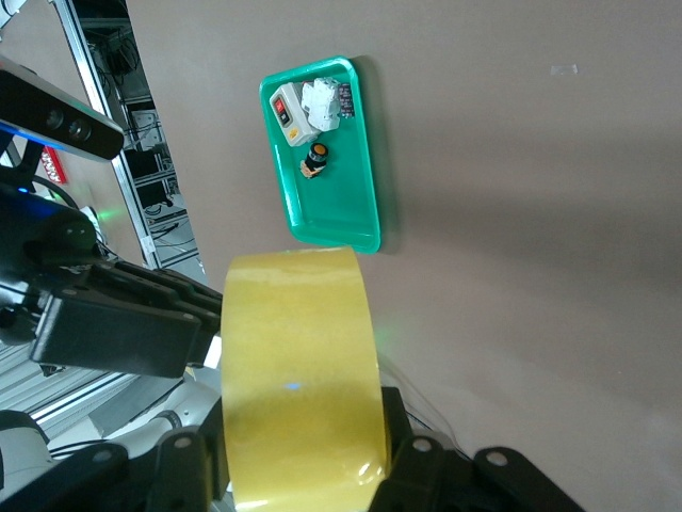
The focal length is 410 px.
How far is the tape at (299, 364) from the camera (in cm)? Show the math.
True size ≈ 4.8 cm
Edge pixels: (221, 393), (378, 375)
Size in the image = √((378 − 221)² + (393 − 375)²) = 158 px
Depth = focal length × true size / size in the image = 410 × 4.8 / 158 = 12.5 cm
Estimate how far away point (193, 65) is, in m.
1.003
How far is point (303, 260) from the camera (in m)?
0.157
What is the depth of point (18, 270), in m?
0.177
